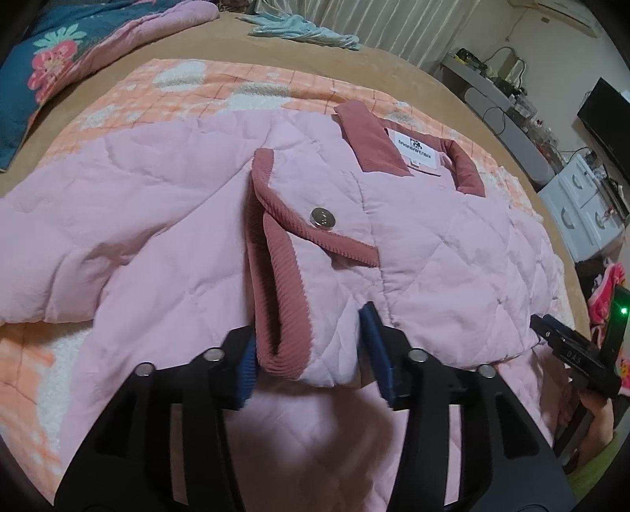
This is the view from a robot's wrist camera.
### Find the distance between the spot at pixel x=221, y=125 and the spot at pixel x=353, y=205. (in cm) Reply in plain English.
About 14.8 centimetres apart.

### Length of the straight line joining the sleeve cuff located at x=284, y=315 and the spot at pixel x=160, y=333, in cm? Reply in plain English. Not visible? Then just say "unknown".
It comes to 6.3 centimetres.

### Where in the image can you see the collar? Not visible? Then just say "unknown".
x=374, y=146

